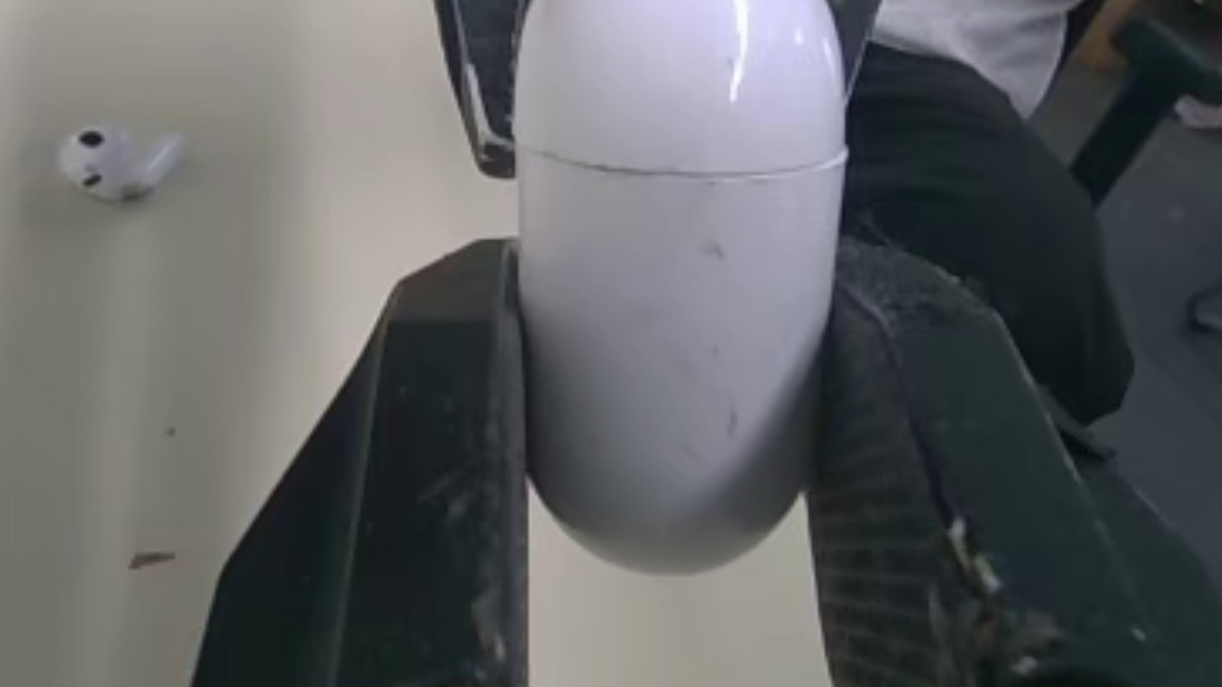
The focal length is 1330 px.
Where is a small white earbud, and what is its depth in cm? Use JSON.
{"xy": [99, 156], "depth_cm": 27.1}
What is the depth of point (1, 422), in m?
0.214
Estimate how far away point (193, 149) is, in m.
0.293
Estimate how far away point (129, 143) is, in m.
0.285
